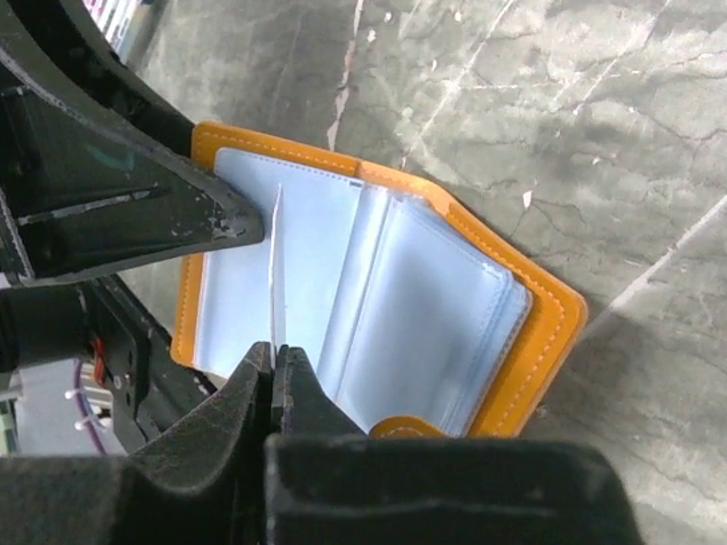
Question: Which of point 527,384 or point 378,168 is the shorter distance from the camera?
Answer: point 527,384

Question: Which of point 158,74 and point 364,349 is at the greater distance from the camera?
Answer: point 158,74

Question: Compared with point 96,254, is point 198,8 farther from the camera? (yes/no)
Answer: yes

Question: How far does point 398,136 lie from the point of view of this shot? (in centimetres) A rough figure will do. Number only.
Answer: 20

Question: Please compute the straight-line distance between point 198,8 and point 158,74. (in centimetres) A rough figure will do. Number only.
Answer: 6

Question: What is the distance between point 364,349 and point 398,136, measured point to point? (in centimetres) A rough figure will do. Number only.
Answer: 7

